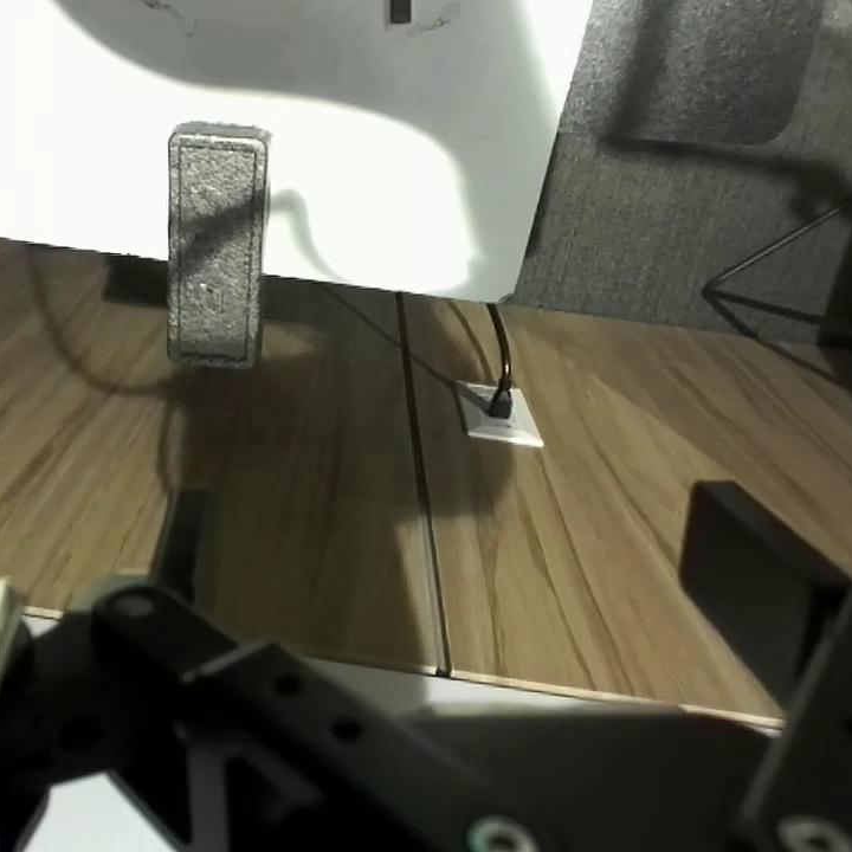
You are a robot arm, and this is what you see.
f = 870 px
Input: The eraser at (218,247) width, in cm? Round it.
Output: ~5 cm.
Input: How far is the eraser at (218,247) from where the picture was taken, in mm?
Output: ~432 mm.
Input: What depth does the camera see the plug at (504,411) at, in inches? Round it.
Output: ~38 in.
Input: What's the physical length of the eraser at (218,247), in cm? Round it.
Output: ~12 cm.
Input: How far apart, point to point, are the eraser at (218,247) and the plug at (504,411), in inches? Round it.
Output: ~23 in.
